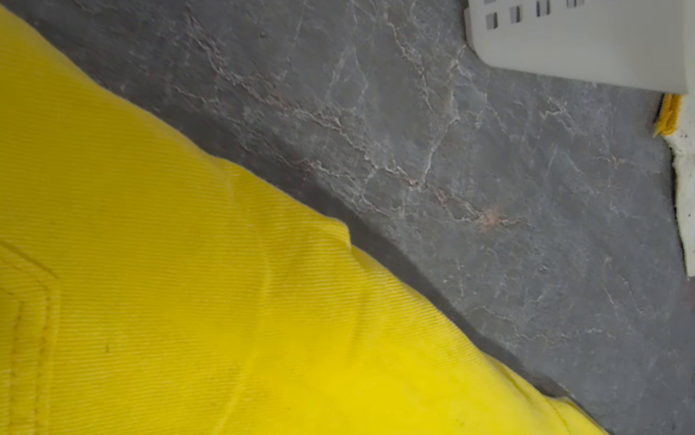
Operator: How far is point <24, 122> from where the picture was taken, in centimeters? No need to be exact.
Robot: 11 centimeters.
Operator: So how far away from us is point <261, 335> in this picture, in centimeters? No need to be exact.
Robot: Roughly 16 centimeters from the viewpoint.
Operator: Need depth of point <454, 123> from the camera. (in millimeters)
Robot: Its depth is about 251 millimeters.
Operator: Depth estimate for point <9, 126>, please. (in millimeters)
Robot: The camera is 105 millimeters from point <9, 126>.
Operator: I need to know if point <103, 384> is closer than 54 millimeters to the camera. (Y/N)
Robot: N
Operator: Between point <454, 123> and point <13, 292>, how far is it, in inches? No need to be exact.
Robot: Looks like 8 inches.
